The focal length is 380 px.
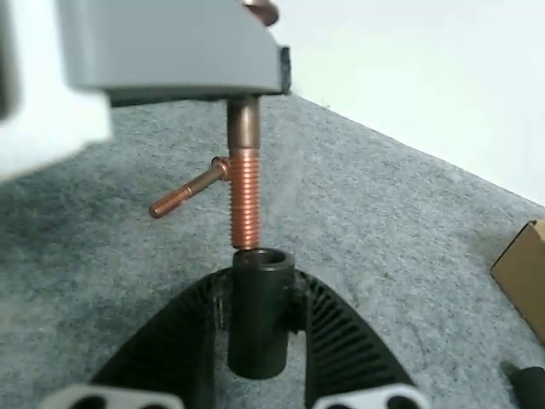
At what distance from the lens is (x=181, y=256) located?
221mm

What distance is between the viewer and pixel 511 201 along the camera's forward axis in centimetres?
36.7

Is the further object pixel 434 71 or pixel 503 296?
pixel 434 71

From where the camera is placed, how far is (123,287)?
0.20 metres

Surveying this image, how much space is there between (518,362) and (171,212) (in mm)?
225

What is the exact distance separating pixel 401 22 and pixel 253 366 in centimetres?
36.0

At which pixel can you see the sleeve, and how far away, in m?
[260,316], 0.113 m

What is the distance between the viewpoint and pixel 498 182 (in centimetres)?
39.0

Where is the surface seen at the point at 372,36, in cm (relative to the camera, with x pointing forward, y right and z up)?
(38.8, 9.0, 16.9)

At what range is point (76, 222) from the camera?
222mm

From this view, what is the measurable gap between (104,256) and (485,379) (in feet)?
0.70

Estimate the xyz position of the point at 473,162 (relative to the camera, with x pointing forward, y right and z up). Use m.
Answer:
(0.393, 0.193, 0.043)

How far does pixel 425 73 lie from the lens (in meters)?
0.38

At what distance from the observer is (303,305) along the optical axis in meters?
0.11

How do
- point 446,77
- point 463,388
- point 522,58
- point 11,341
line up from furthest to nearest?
1. point 446,77
2. point 522,58
3. point 463,388
4. point 11,341

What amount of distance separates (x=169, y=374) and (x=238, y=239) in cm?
4.7

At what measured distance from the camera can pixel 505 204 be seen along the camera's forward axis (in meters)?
0.36
